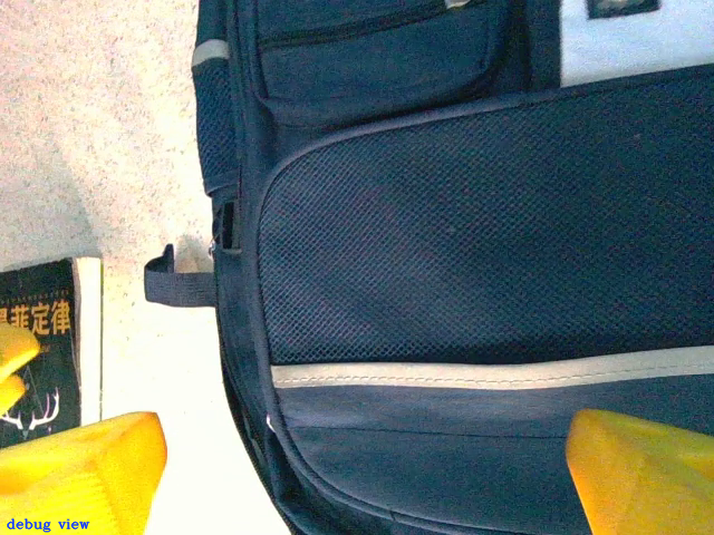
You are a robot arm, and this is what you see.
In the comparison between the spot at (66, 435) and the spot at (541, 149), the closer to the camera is the spot at (66, 435).
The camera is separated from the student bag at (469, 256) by 0.168 m.
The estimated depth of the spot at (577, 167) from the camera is 0.158 m.
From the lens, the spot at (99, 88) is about 0.382 m away.
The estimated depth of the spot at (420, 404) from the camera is 0.169 m.
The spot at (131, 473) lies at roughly 0.082 m from the camera.
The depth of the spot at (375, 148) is 0.182 m.
